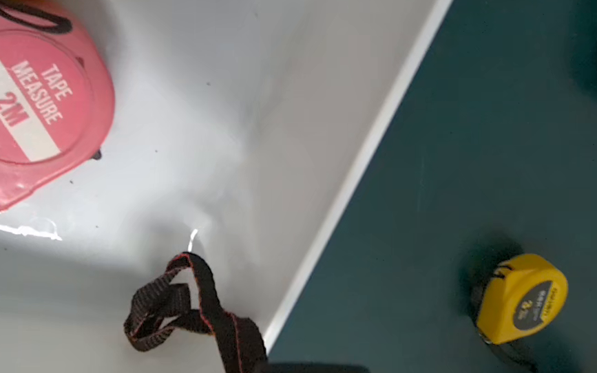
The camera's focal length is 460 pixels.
<question>What's the depth of the point at (82, 265) in this frame in centimetres? Leave out the unit.</question>
<answer>19.4</answer>
<question>Compare the depth of the point at (130, 115) and the point at (478, 348); which is closer to the camera?</question>
<answer>point at (130, 115)</answer>
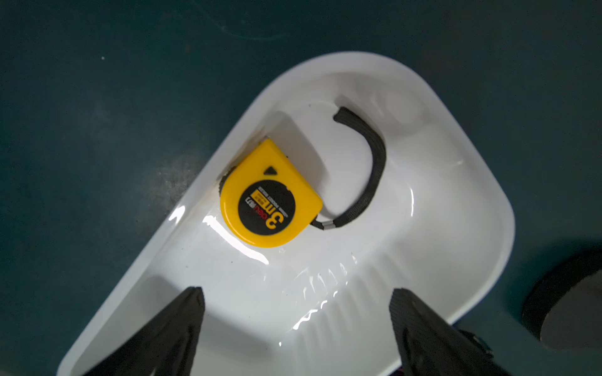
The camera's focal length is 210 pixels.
<question>What's the depth of the point at (115, 301) in this frame in centimetres? Leave out the unit.</question>
<answer>9.7</answer>
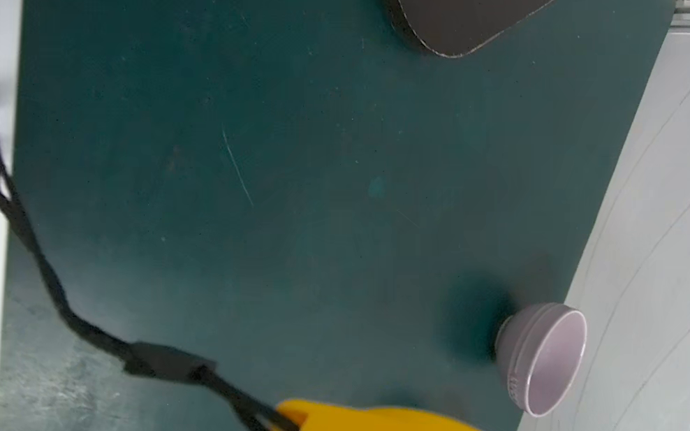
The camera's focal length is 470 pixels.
<question>What's the depth of the point at (79, 56) in this frame in centimetres? Leave out the unit.</question>
<answer>22.8</answer>
